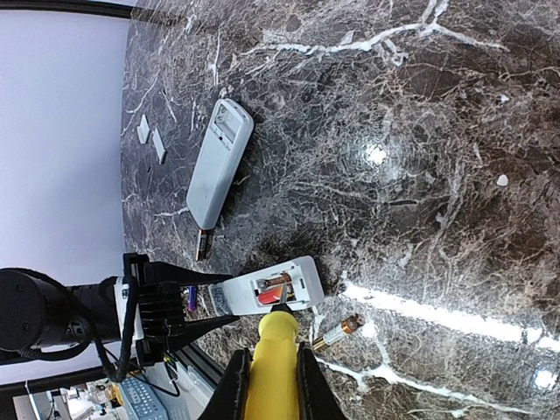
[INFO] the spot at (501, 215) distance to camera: 117 mm
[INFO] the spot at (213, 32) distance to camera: 301 mm
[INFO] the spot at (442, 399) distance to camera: 139 mm
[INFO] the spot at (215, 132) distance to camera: 278 mm
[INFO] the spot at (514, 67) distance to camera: 101 mm
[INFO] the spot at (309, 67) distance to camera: 204 mm
